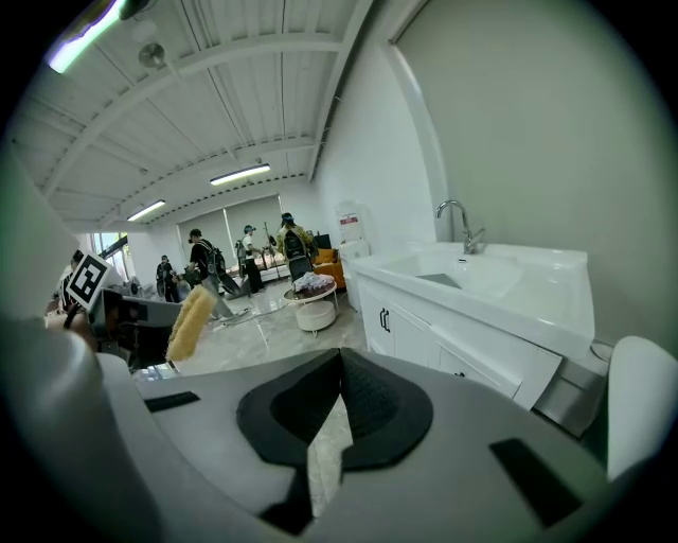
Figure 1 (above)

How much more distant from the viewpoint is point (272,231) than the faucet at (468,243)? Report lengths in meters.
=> 3.56
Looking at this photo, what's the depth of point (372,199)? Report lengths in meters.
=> 1.59
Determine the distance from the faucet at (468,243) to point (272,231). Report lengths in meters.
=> 4.43
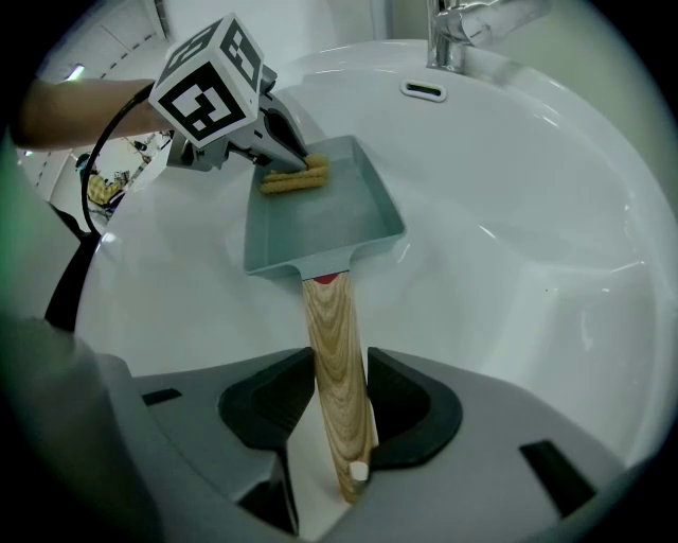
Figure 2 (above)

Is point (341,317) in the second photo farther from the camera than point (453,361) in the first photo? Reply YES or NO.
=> NO
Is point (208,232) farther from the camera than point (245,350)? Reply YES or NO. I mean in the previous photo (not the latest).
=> YES
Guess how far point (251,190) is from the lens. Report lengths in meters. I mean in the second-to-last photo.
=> 3.94
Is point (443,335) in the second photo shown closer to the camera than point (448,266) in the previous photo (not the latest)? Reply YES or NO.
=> YES
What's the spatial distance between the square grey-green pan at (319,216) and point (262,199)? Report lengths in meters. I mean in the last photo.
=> 0.09
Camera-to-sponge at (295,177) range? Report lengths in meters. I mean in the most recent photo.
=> 0.20
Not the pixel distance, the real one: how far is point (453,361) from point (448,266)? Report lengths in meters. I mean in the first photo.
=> 0.52
